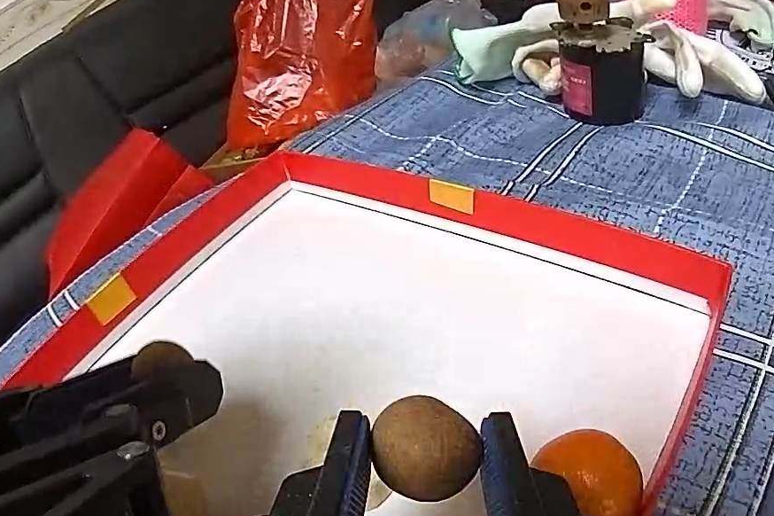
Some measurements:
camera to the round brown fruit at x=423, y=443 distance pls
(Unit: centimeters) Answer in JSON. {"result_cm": 10.9}
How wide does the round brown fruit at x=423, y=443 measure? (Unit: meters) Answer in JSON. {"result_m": 0.024}
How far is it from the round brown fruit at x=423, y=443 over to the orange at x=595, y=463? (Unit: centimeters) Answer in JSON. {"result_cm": 5.5}
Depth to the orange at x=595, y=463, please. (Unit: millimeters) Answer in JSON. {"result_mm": 136}
